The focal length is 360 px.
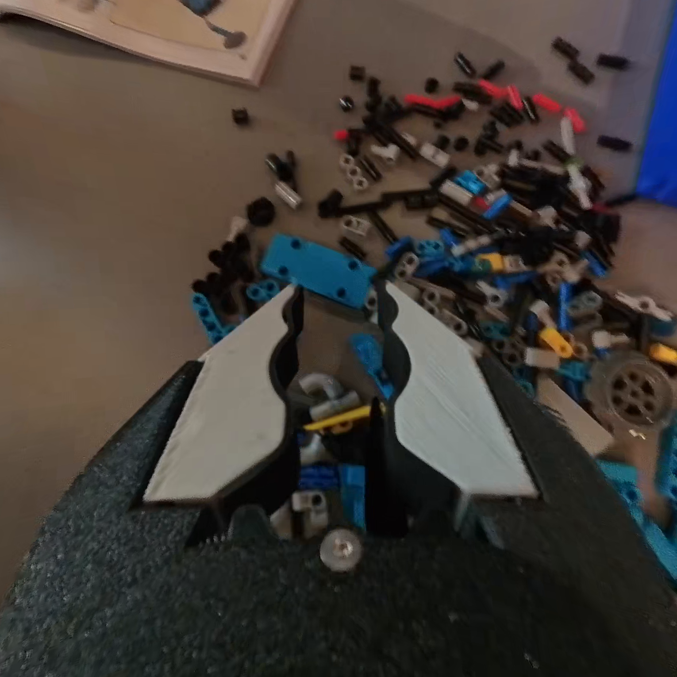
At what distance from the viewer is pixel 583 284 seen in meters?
0.175

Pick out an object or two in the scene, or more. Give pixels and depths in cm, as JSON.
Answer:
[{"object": "blue plate", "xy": [319, 267], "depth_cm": 18.1}]

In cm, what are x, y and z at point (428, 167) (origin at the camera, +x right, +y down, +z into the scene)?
(5.1, -9.7, 19.6)

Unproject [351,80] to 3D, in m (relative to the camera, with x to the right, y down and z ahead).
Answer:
(0.008, -0.156, 0.207)

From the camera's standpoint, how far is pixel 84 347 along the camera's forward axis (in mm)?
188

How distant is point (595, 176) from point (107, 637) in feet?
0.818

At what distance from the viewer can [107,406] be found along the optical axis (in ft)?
0.598

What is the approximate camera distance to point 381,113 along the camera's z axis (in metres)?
0.196

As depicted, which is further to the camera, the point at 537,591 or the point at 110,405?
the point at 110,405

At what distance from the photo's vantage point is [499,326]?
6.90 inches

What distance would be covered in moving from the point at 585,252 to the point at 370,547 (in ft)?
0.629

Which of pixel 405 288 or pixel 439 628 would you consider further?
pixel 405 288

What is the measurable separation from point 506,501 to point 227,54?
0.874 ft

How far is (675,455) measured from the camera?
16.4 cm

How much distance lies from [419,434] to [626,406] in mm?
144

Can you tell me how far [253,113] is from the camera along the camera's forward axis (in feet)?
0.676

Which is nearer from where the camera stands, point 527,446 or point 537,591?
point 537,591

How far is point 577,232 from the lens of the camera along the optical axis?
17.9 cm
